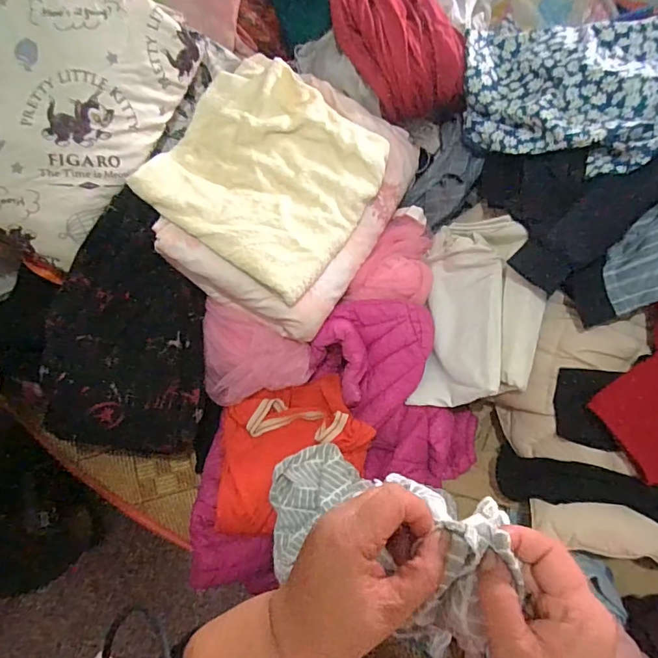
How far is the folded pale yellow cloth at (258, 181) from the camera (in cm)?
79.5
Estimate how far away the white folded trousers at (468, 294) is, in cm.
80.8
